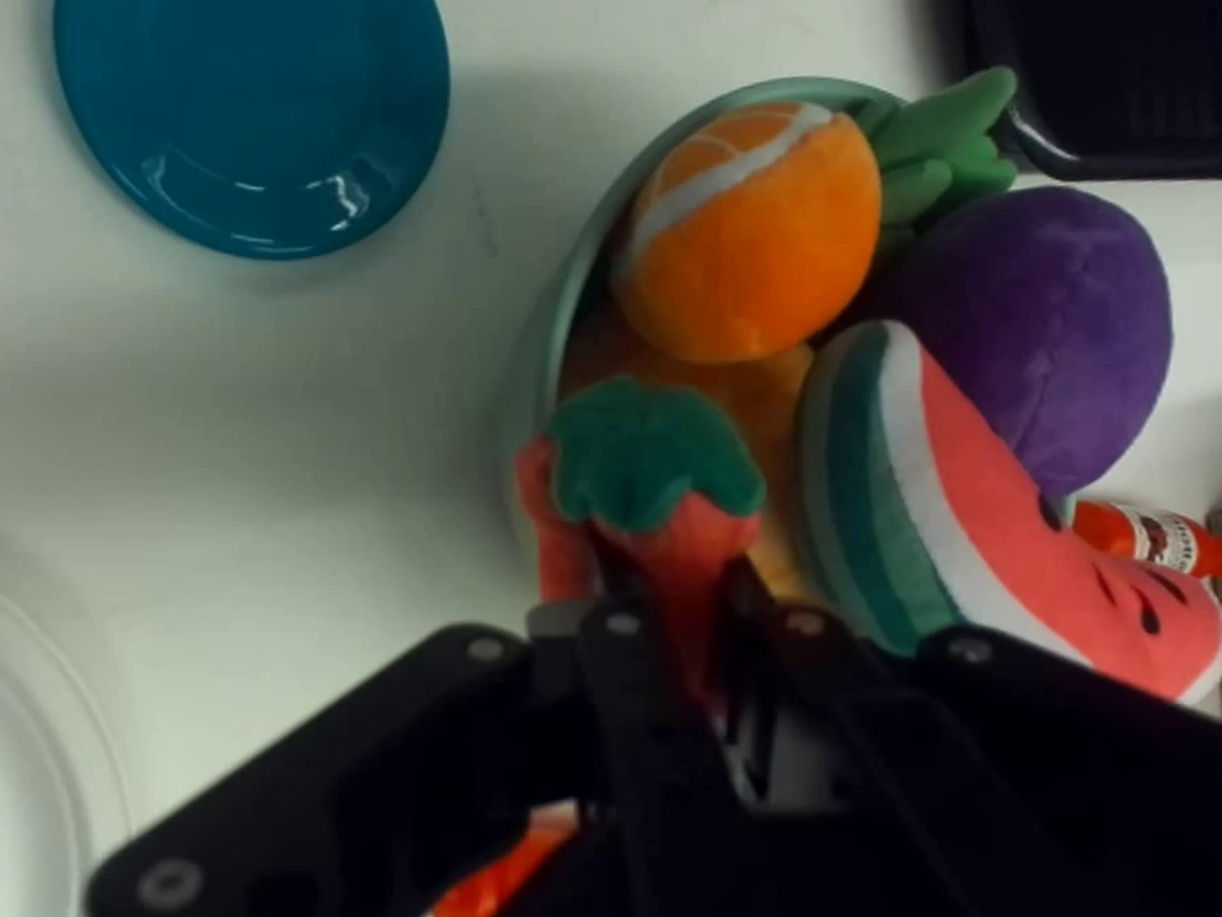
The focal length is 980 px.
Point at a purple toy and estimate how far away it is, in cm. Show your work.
Location: (1044, 331)
Opposite edges: (939, 221), (1149, 414)
Apparent size = √((1149 - 939)² + (414 - 221)²) = 285 px
Real size ≈ 6.4 cm
Distance = focal length · real size / apparent size = 980 · 6.4 / 285 = 22.0 cm
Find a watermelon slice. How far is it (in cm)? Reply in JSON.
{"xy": [961, 499], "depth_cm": 18.5}
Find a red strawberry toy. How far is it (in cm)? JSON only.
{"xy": [658, 464], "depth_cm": 15.3}
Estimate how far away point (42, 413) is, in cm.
23.3
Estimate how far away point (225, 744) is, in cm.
25.2
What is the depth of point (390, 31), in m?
0.262
